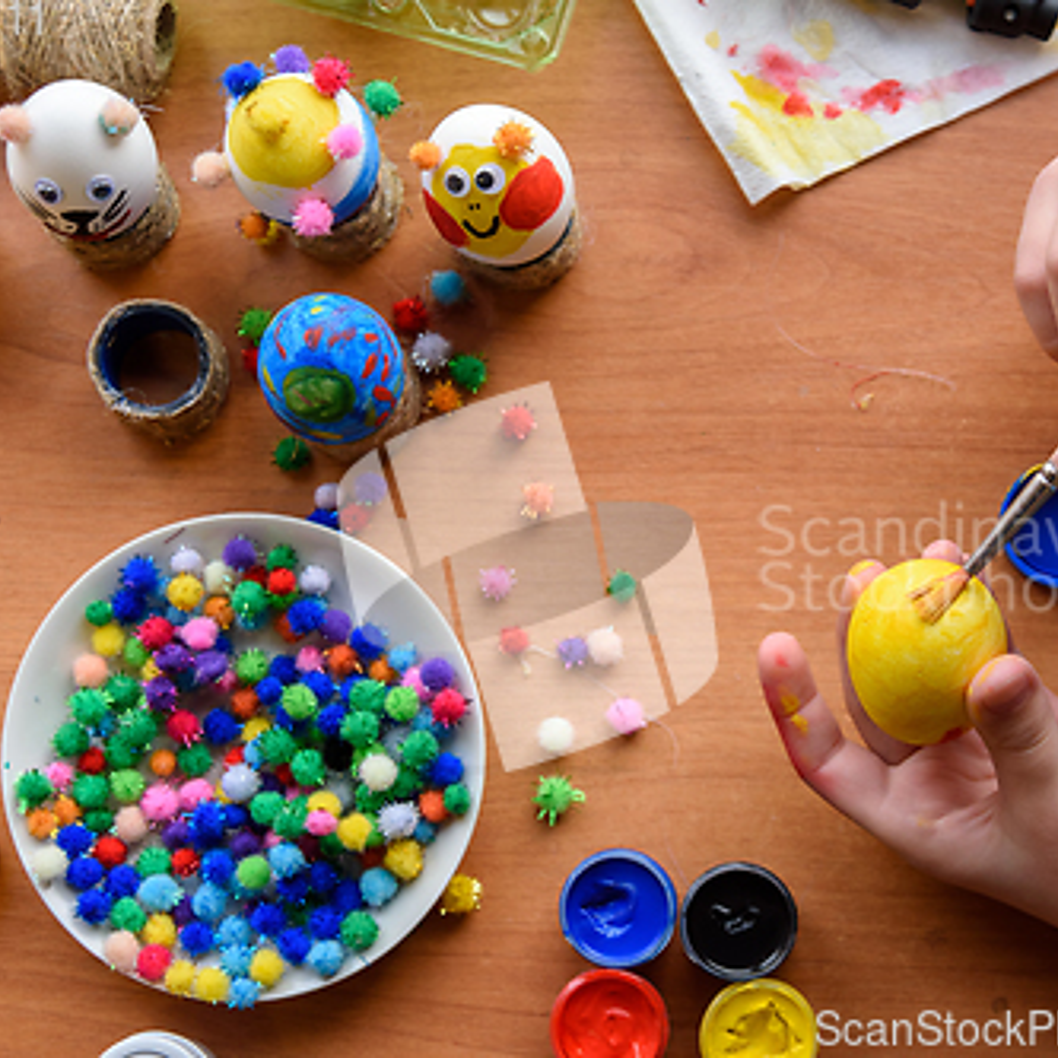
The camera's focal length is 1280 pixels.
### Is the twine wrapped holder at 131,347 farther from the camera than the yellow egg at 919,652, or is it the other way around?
the twine wrapped holder

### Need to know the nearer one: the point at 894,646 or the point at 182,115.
the point at 894,646

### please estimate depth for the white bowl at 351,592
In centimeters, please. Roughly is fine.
41 cm

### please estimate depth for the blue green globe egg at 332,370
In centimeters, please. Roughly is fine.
36 cm

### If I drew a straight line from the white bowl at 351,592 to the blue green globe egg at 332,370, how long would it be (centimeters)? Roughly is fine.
8 cm

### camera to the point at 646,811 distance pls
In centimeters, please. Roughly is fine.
41 cm

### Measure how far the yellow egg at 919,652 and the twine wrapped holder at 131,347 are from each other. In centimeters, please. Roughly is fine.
27 cm

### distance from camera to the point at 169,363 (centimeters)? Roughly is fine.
42 cm

